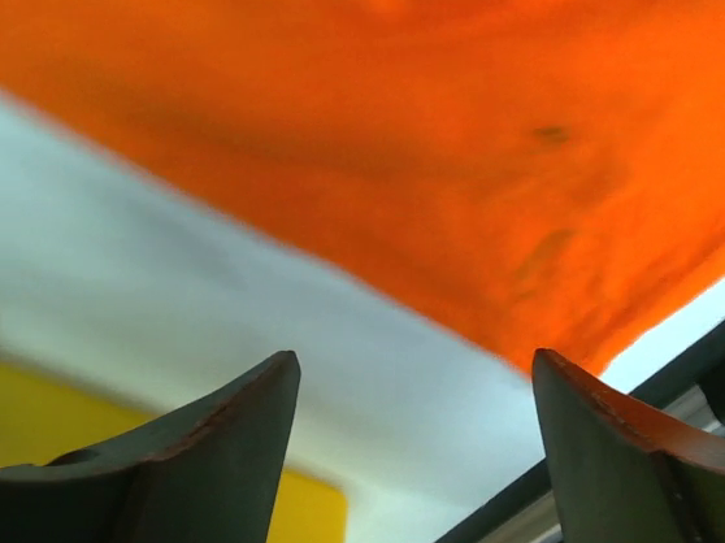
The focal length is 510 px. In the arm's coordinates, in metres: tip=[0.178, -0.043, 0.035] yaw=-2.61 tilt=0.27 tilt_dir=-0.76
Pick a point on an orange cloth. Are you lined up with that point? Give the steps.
Orange cloth: at (541, 164)
Where the gripper would land: (419, 307)
Error right in the picture: about 0.034 m
Error up in the picture: about 0.050 m
Picture right, in the arm's axes = (cos(yaw), sin(yaw)) = (cos(-2.61), sin(-2.61)) = (-0.862, -0.507)
Picture up, in the arm's axes = (-sin(yaw), cos(yaw)) = (0.507, -0.862)
Move = error right * picture right + error up * picture up = 0.034 * (-0.862, -0.507) + 0.050 * (0.507, -0.862) = (-0.004, -0.060) m
Target = tip + move = (0.178, -0.043) + (-0.004, -0.060) = (0.174, -0.103) m
Length of the move = sqrt((-0.004)^2 + (-0.060)^2) = 0.060 m
Lined up (within 0.02 m)? 0.060 >= 0.02, so no
